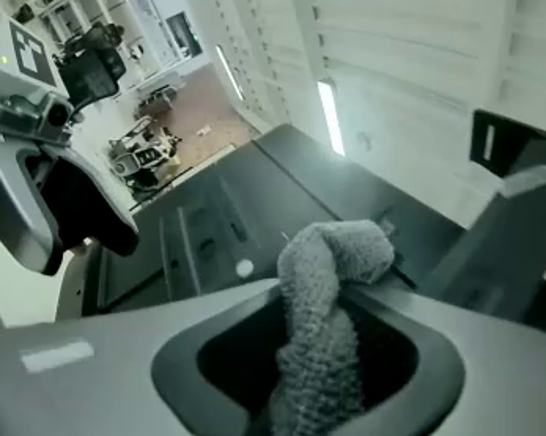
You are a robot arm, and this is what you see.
how far apart the point at (457, 144) and the grey cloth near (315, 370)
Roughly is fine.
189 cm
how far apart the point at (510, 224) and the point at (225, 230)
Roughly is fine.
41 cm
how far apart the point at (101, 150) and the point at (321, 252)
Roughly is fine.
417 cm
how far apart the point at (143, 77) and the point at (263, 8)
Roughly is fine.
286 cm
Please report the distance between the lens and the point at (101, 150). Roughly is fine.
320 cm
